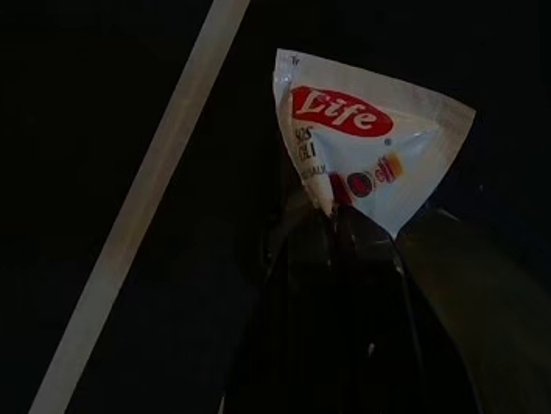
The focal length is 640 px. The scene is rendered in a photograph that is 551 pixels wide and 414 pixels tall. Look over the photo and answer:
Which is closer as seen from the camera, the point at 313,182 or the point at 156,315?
the point at 313,182

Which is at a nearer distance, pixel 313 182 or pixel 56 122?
pixel 313 182

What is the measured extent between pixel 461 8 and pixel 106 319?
42.1 centimetres

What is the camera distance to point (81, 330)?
541 mm

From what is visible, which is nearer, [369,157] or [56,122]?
[369,157]

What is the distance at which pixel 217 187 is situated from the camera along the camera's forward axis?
550mm

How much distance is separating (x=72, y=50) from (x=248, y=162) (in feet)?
0.565

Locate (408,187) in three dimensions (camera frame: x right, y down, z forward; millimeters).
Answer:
(26, -4, 122)

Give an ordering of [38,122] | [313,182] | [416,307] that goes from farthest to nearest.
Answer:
1. [38,122]
2. [313,182]
3. [416,307]

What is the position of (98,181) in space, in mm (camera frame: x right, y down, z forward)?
(-147, -22, 530)

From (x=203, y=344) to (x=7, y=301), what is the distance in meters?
0.165

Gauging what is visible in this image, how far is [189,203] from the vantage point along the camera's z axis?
54.7 centimetres

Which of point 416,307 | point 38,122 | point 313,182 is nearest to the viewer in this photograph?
point 416,307

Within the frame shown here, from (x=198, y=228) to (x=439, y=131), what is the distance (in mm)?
437

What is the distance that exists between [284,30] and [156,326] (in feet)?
0.914

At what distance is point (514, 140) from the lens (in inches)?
23.50

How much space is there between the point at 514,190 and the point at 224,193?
28.0 cm

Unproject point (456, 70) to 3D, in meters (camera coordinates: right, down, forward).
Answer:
(0.169, -0.127, 0.576)

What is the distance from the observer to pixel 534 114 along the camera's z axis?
597 millimetres

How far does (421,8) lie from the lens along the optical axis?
1.843ft

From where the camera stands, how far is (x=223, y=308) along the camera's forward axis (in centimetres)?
56.1

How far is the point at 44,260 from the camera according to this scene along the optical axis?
529mm

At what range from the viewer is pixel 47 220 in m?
0.525
